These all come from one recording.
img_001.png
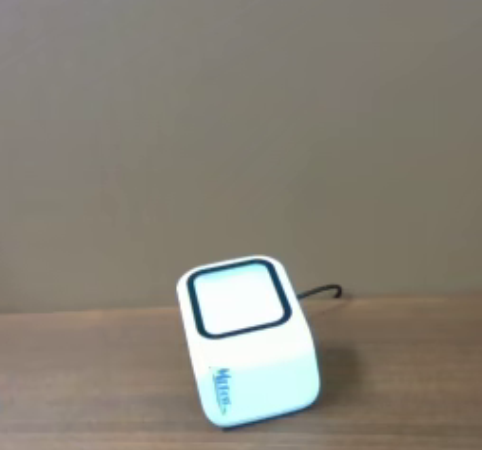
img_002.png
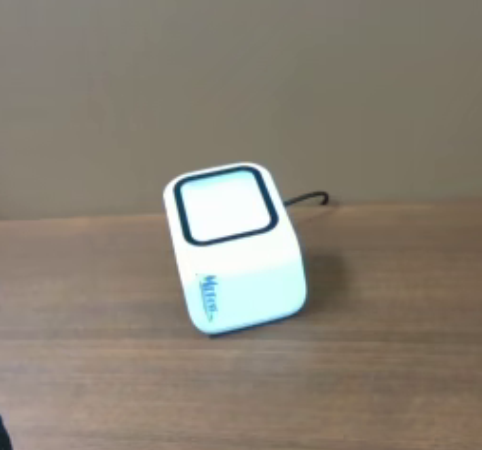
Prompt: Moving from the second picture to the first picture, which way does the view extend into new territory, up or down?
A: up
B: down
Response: A

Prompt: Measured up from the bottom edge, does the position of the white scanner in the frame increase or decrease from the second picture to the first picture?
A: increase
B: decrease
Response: B

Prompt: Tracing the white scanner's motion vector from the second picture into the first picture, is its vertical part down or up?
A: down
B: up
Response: A

